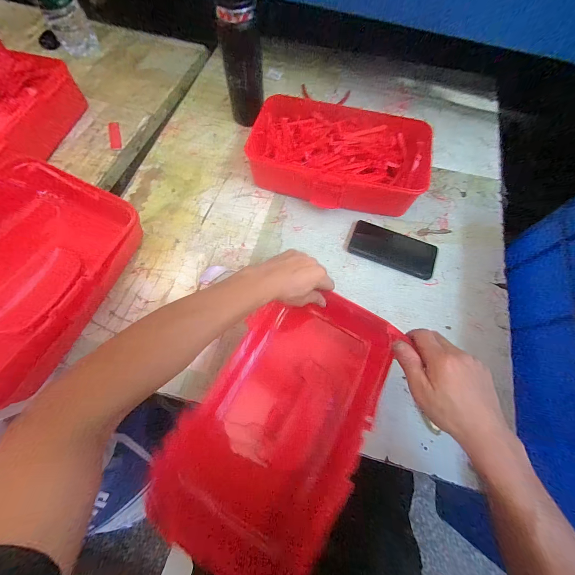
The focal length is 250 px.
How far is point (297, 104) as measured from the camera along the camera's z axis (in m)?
0.549

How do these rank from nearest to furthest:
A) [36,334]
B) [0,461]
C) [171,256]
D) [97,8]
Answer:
[0,461], [36,334], [171,256], [97,8]

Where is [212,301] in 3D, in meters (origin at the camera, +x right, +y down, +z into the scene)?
(-0.086, 0.016, 0.291)

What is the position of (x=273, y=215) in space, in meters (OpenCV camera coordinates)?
(-0.031, -0.154, 0.539)

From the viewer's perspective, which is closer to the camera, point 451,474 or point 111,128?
point 451,474

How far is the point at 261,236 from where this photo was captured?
20.48 inches

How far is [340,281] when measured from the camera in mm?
488

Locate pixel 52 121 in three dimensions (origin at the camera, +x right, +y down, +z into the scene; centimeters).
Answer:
(-50.9, -36.1, 55.2)

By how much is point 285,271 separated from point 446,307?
1.073 ft

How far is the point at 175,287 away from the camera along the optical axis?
0.474 m

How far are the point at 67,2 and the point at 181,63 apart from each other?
0.272 meters

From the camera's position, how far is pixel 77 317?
0.383m

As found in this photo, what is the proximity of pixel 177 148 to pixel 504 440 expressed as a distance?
2.496ft

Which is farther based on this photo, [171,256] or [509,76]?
[509,76]

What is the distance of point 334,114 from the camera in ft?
1.837

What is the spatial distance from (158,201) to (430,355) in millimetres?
574

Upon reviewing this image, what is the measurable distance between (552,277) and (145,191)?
784mm

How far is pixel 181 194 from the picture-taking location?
558 millimetres

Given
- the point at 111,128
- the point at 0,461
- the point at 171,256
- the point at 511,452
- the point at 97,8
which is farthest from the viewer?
the point at 97,8

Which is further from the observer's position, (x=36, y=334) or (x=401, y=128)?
(x=401, y=128)

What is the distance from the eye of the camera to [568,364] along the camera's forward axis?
363mm

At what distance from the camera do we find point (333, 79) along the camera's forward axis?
0.725 metres

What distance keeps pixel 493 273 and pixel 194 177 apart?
65.5 centimetres
